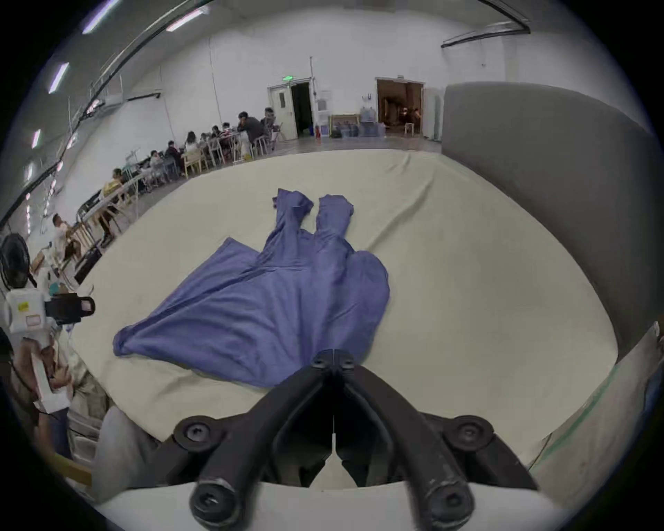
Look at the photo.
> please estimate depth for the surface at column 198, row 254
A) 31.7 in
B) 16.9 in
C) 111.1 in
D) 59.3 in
B
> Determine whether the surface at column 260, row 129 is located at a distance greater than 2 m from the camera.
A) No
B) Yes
B
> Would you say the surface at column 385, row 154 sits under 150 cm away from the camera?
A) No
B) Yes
B
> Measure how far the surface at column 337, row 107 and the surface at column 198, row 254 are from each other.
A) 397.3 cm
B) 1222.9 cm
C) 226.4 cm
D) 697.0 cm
D
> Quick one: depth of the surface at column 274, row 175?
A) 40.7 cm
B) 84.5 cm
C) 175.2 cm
B
